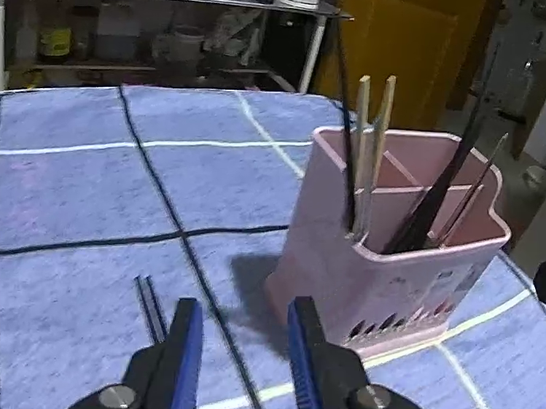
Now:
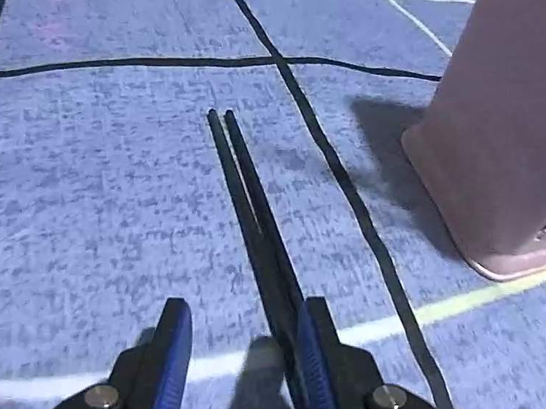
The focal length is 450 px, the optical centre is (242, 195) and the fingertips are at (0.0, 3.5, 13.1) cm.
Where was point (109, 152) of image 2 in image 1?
[77, 308]
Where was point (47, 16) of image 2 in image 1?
[25, 202]
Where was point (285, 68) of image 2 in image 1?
[185, 240]
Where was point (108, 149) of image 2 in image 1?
[76, 306]
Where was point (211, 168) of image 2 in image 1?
[138, 314]
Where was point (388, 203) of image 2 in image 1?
[248, 329]
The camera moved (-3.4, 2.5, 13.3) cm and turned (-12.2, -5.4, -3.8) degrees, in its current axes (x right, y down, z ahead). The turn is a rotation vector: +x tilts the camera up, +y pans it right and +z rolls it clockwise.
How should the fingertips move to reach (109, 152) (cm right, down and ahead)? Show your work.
In image 1: (77, 308)
Lens distortion: too large to triangulate
Depth by eye ≈ 18.1 cm
Right of the camera ≈ -5.5 cm
Down from the camera ≈ -1.8 cm
Offset = (right, down, depth) - fingertips = (-5.5, -1.8, 18.1) - (0.0, 3.5, 13.1) = (-5.5, -5.3, 5.0) cm
Would closing now pinch that exact spot? no
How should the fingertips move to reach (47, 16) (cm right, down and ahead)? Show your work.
In image 1: (25, 202)
Lens distortion: too large to triangulate
Depth by eye ≈ 24.5 cm
Right of the camera ≈ -12.1 cm
Down from the camera ≈ -11.1 cm
Offset = (right, down, depth) - fingertips = (-12.1, -11.1, 24.5) - (0.0, 3.5, 13.1) = (-12.1, -14.6, 11.4) cm
Would closing now pinch that exact spot? no
